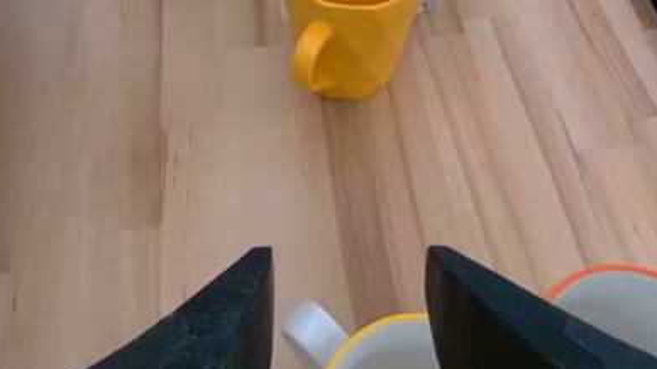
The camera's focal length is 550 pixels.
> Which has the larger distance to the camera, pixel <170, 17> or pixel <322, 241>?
pixel <170, 17>
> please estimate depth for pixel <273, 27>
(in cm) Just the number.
42.5
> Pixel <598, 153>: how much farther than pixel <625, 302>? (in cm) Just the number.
14.8
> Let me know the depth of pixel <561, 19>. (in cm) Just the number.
43.9
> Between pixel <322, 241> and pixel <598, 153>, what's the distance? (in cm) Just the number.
20.2
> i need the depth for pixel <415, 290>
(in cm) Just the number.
33.5
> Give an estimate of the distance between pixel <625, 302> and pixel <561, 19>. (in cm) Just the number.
28.0
